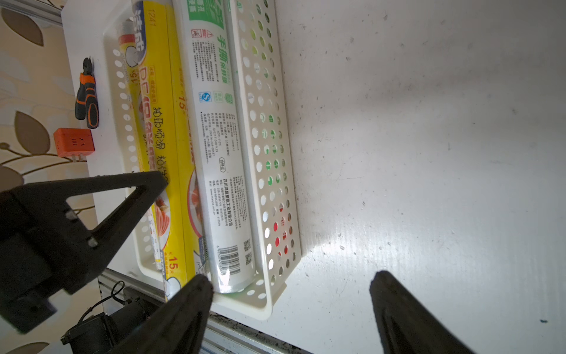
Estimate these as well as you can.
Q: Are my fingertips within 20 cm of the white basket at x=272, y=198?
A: yep
